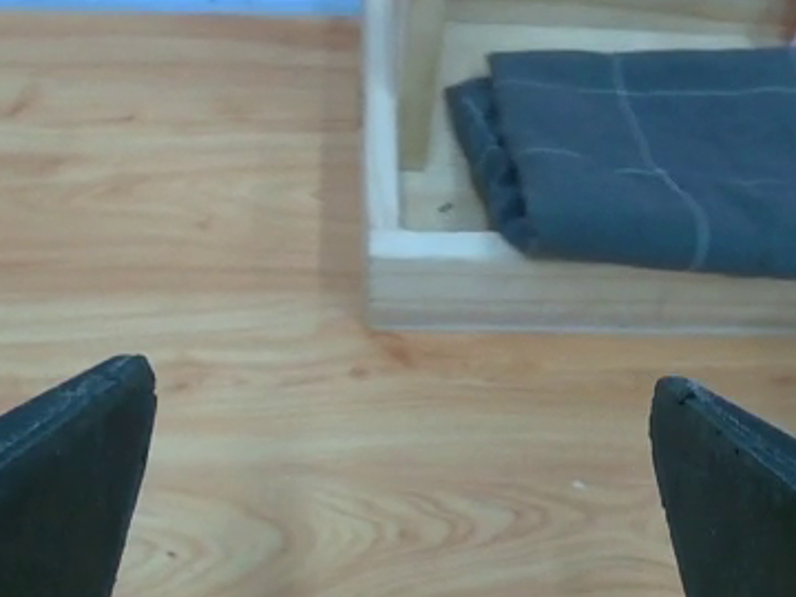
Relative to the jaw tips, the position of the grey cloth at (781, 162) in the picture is higher.
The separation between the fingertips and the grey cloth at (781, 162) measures 31.8 cm.
